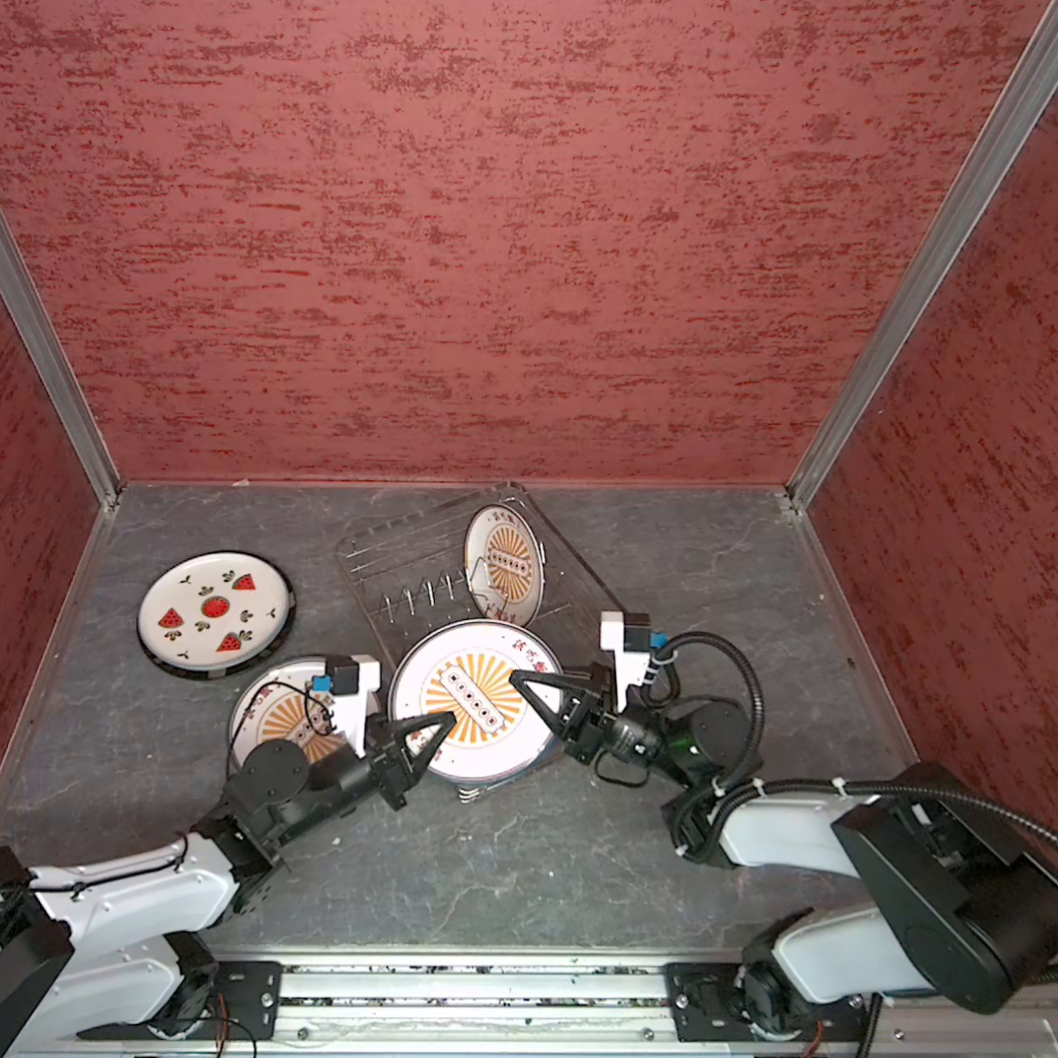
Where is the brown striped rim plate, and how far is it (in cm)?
(209, 614), 104.1 cm
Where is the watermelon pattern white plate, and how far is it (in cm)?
(212, 612), 104.3 cm
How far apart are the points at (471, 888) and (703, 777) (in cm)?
31.2
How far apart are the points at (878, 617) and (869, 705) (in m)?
0.15
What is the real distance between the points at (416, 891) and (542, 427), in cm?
72.4
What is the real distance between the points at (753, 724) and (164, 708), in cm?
73.3
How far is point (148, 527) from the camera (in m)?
1.19
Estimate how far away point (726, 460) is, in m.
1.25
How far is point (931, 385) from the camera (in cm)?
98.8
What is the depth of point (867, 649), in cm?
111.1
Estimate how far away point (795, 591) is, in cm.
111.6
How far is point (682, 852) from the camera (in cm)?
67.3
